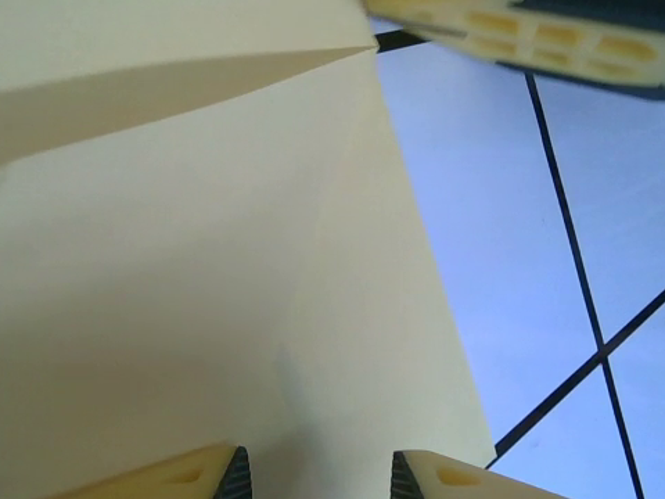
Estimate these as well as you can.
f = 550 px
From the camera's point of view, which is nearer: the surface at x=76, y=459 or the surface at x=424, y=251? The surface at x=76, y=459.
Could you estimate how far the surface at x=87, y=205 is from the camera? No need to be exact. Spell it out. Three inches.
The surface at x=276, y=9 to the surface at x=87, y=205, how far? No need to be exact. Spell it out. Two inches.
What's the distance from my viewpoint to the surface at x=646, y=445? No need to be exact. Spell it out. Seven inches.
